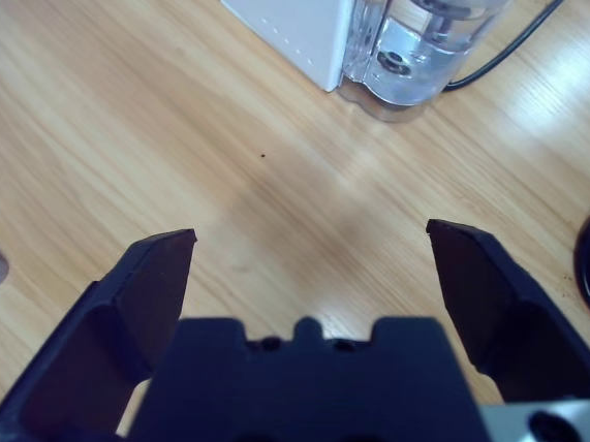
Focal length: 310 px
Prompt: Range to the surface at (13, 46)?
Response: Approx. 10.7 in

Prompt: Range to the surface at (318, 72)?
Response: Approx. 9.7 in

Prompt: Range to the surface at (489, 249)?
Response: Approx. 3.3 in

Prompt: Range to the surface at (552, 224)?
Response: Approx. 9.4 in

Prompt: Range to the surface at (301, 235)?
Response: Approx. 9.4 in

Prompt: Range to the surface at (272, 156)?
Response: Approx. 9.9 in

Prompt: Need depth of the surface at (21, 12) from the camera.
Response: Approx. 11.0 in

